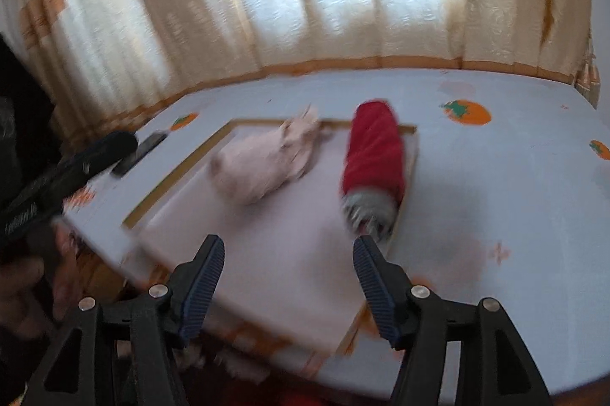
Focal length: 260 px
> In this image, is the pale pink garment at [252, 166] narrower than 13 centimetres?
yes
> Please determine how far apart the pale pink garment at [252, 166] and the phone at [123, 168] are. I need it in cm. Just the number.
39.7
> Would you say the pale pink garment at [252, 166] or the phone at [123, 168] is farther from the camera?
phone
